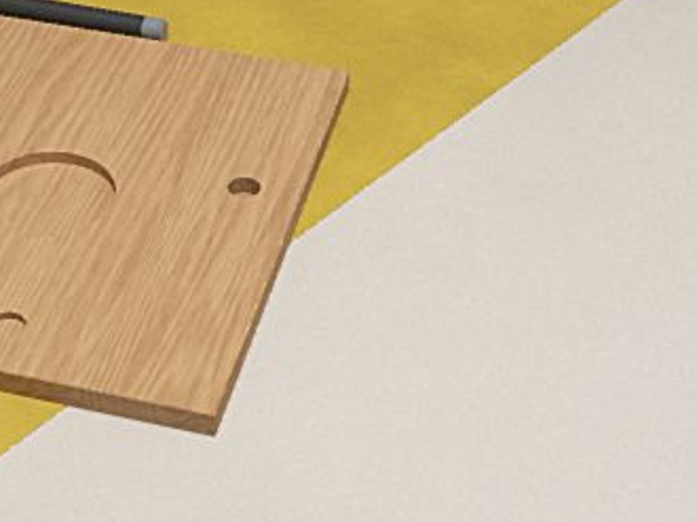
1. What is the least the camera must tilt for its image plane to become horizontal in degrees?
49
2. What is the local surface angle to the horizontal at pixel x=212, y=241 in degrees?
0
